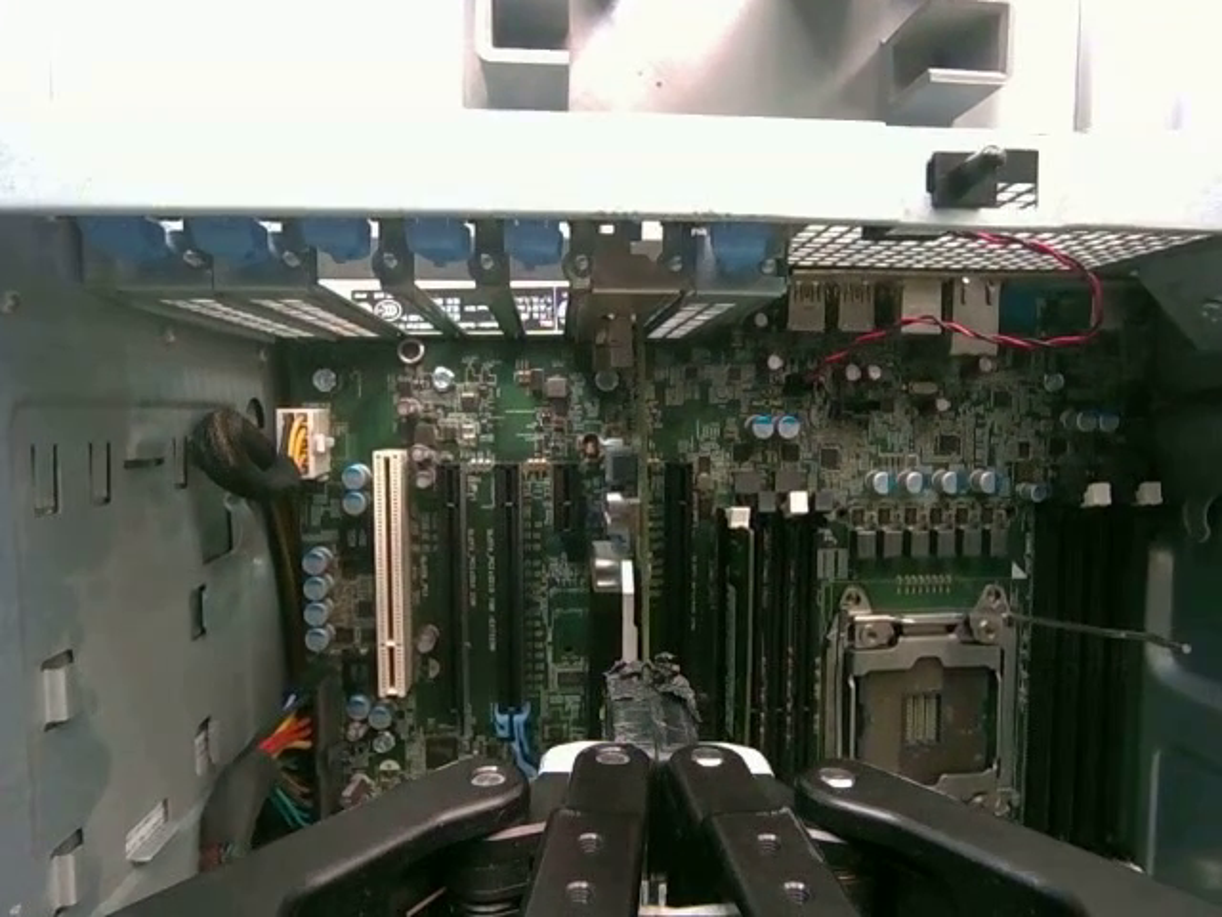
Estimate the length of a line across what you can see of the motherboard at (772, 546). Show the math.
Actual span ≈ 27.4 cm
Endpoints: (303, 541), (1034, 549)
Span in the image = sqrt((1034 - 303)^2 + (549 - 541)^2) = 731 px
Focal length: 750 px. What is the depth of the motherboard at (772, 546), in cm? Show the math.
Depth = focal length * actual span / span in the image = 750 * 27.4 / 731 = 28.1 cm
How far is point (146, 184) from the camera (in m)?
0.117
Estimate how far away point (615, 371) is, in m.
0.271
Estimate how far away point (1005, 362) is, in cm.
28.3
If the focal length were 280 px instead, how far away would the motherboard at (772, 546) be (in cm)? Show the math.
Depth = focal length * actual span / span in the image = 280 * 27.4 / 731 = 10.5 cm
